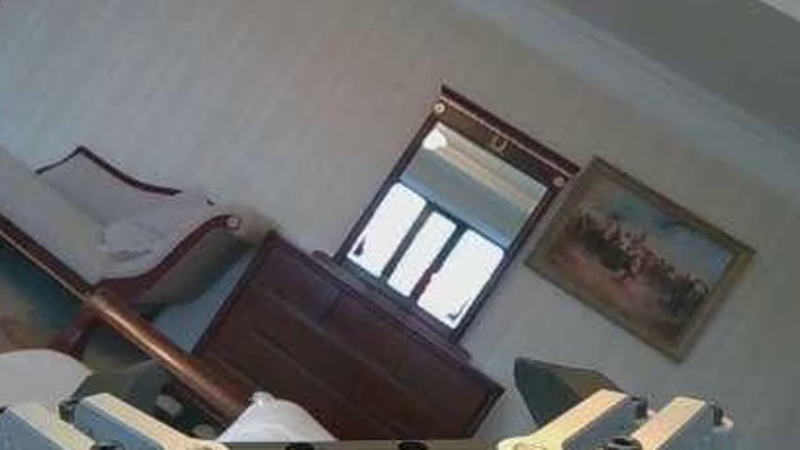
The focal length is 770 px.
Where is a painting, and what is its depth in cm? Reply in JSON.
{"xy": [632, 255], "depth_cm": 349.5}
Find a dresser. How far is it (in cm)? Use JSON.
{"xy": [302, 333], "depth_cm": 322.1}
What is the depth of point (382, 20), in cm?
382.2
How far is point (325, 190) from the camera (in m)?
3.760
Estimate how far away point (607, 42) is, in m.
3.553
